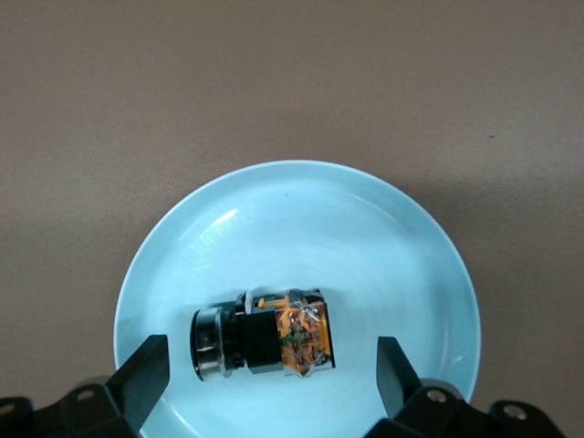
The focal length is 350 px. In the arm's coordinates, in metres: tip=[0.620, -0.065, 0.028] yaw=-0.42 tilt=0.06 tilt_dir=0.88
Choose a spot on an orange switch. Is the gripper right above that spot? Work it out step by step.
Orange switch: at (275, 333)
Going straight down, the gripper lands at: (273, 354)
Error right in the picture ≈ 0.001 m
Error up in the picture ≈ 0.009 m
Picture right, in the arm's axes = (cos(yaw), sin(yaw)) = (cos(-0.42), sin(-0.42)) = (0.913, -0.408)
Picture up, in the arm's axes = (-sin(yaw), cos(yaw)) = (0.408, 0.913)
Move = error right × picture right + error up × picture up = 0.001 × (0.913, -0.408) + 0.009 × (0.408, 0.913) = (0.005, 0.008) m
Target = tip + move = (0.620, -0.065) + (0.005, 0.008) = (0.625, -0.057) m
Length of the move = √(0.005² + 0.008²) = 0.009 m
Lined up (within 0.02 m)? 0.009 < 0.02, so yes
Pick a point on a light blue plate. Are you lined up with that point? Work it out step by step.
Light blue plate: at (301, 210)
Going straight down, the gripper lands at: (273, 354)
Error right in the picture ≈ 0.016 m
Error up in the picture ≈ 0.067 m
Picture right, in the arm's axes = (cos(yaw), sin(yaw)) = (cos(-0.42), sin(-0.42)) = (0.913, -0.408)
Picture up, in the arm's axes = (-sin(yaw), cos(yaw)) = (0.408, 0.913)
Move = error right × picture right + error up × picture up = 0.016 × (0.913, -0.408) + 0.067 × (0.408, 0.913) = (0.042, 0.055) m
Target = tip + move = (0.620, -0.065) + (0.042, 0.055) = (0.662, -0.010) m
Length of the move = √(0.042² + 0.055²) = 0.069 m
Lined up (within 0.02 m)? 0.069 ≥ 0.02, so no
